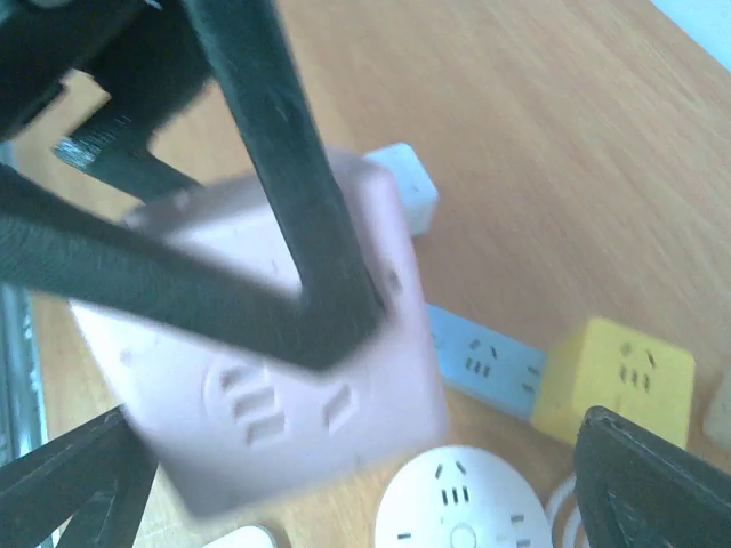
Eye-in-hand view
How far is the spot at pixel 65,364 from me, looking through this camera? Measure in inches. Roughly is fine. The depth is 12 inches.
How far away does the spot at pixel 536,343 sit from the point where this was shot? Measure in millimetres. 333 millimetres or so.
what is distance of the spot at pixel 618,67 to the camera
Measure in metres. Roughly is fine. Its depth is about 0.47 metres.
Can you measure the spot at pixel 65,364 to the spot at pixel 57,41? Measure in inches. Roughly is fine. About 13 inches, straight-line.
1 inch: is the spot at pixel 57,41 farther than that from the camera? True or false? True
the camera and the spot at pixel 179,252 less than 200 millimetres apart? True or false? True
